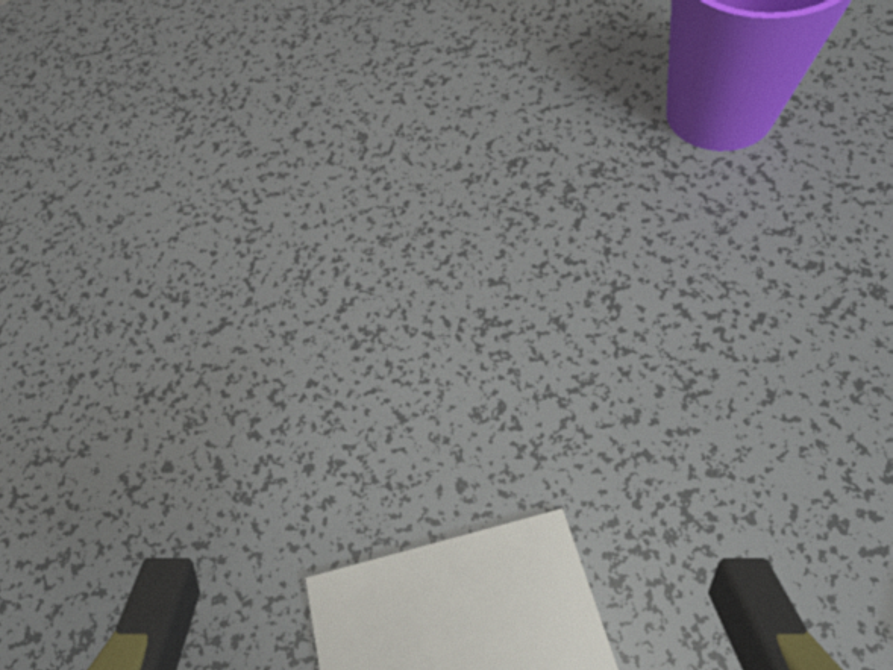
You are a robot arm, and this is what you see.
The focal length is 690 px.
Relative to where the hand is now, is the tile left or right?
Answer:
The tile? right.
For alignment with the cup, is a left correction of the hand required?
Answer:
No
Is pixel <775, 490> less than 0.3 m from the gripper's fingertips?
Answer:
Yes
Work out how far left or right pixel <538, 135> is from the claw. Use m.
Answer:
Something like 0.057 m to the right.
